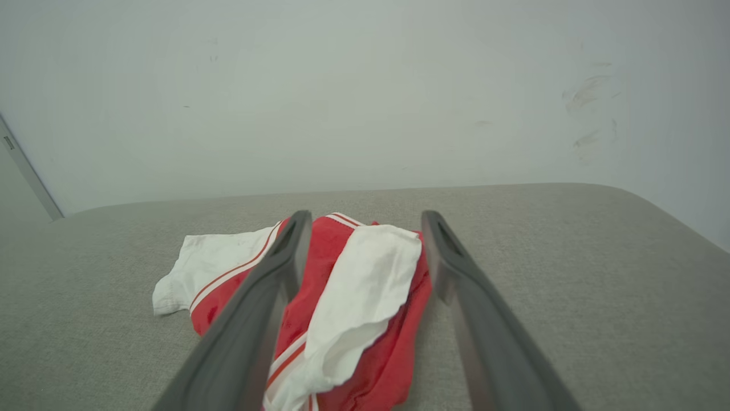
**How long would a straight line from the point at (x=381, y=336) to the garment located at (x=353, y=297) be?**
Close to 0.032m.

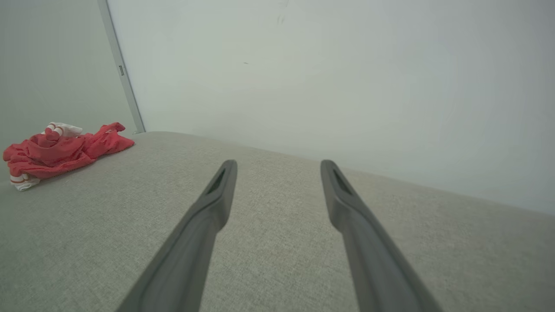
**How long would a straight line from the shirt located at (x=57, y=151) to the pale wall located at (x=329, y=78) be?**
Close to 0.538m.

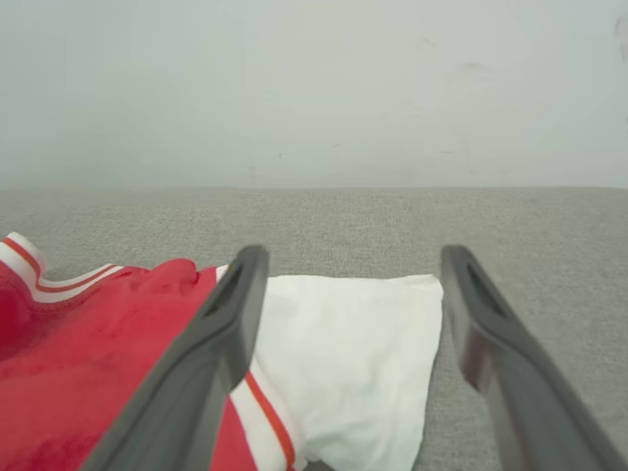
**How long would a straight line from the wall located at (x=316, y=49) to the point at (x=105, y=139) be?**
Close to 0.297m.

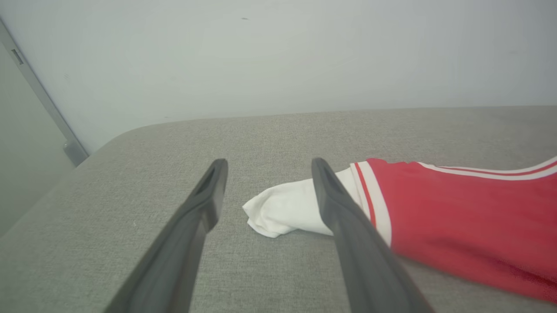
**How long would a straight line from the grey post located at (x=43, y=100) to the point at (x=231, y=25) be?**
Close to 0.606m.

